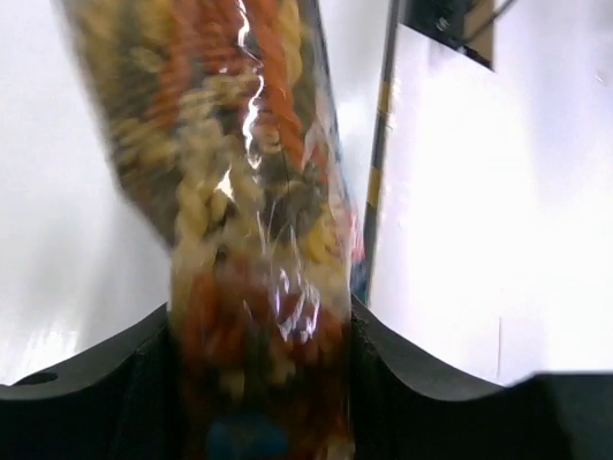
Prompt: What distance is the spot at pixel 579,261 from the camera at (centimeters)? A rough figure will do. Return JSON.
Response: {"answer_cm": 52}

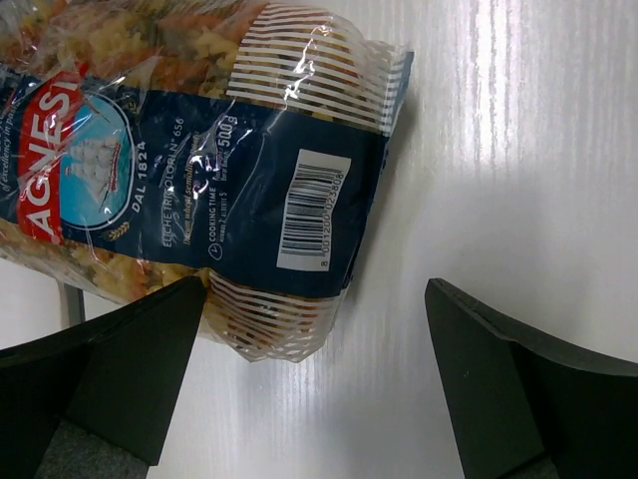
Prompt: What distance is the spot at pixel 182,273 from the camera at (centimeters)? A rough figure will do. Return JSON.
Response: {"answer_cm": 14}

